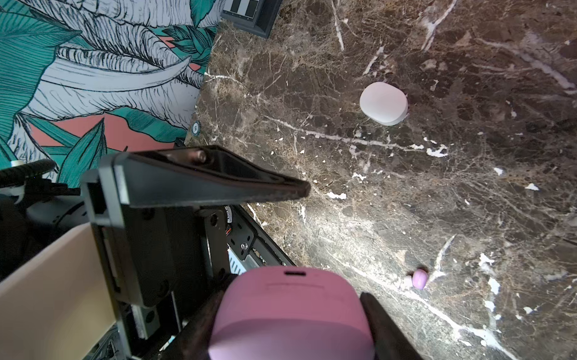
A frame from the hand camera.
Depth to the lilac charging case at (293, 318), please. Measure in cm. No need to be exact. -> 7 cm
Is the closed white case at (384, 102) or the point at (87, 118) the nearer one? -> the closed white case at (384, 102)
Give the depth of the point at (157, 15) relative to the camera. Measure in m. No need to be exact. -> 0.48 m
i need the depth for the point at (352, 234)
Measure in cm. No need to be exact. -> 31 cm
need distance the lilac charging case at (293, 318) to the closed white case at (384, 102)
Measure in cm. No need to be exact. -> 27 cm
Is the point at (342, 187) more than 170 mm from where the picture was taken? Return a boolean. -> true
